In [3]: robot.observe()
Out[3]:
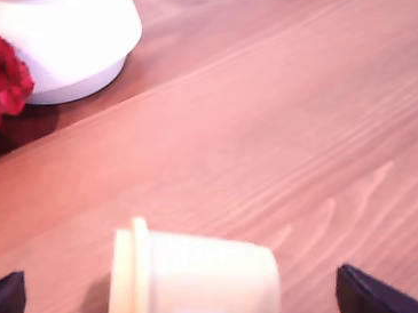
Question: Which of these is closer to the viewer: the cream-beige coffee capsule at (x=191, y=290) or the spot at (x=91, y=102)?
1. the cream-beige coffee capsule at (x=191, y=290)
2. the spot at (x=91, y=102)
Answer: 1.

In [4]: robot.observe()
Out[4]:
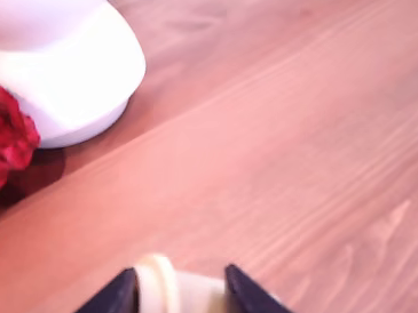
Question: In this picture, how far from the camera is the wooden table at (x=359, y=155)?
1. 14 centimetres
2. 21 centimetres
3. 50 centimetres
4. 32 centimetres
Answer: 2.

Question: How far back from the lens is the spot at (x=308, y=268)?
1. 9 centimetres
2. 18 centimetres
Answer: 2.

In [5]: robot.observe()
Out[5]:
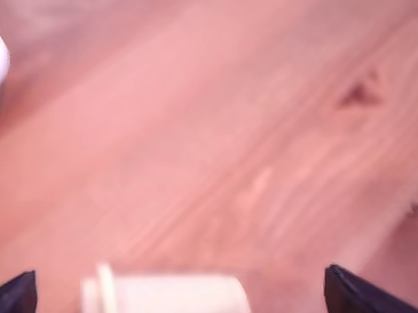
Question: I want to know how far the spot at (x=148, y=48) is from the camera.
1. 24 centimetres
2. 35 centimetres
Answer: 1.

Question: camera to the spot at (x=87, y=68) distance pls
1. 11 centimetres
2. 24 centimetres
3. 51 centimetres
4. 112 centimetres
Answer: 2.

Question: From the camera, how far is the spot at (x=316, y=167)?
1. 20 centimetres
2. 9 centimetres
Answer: 1.

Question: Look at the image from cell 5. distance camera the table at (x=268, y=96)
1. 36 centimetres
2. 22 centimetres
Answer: 2.

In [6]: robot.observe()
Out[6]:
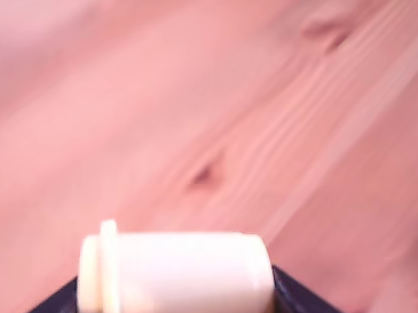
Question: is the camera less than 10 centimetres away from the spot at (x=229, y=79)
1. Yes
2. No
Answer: 2.

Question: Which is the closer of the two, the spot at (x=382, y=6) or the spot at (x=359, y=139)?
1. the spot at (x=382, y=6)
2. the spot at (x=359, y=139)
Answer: 2.

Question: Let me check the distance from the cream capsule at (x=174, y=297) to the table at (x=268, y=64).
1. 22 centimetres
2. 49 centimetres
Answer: 1.

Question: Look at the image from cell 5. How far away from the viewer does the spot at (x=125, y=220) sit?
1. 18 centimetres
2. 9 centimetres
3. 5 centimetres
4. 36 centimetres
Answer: 1.

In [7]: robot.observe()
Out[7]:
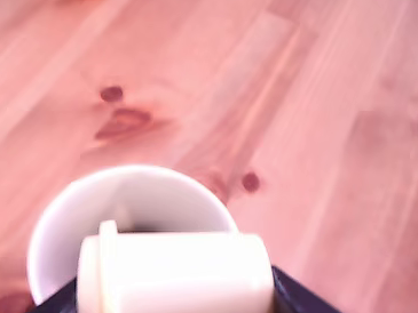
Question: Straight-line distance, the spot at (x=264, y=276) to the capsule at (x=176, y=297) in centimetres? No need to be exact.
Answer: 2 centimetres.

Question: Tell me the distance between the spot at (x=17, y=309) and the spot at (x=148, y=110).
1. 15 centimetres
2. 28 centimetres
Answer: 1.

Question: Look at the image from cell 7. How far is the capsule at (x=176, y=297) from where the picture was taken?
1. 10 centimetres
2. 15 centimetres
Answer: 1.

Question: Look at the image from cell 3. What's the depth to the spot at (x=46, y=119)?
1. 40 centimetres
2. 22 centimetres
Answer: 2.

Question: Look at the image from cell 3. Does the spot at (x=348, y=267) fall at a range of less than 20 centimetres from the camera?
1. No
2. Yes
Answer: 2.

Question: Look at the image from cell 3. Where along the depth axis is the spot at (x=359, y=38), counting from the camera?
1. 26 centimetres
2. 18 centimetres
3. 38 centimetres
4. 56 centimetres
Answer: 1.

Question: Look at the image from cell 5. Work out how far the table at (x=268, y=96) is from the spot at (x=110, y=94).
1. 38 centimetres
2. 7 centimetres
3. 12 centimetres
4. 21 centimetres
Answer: 2.

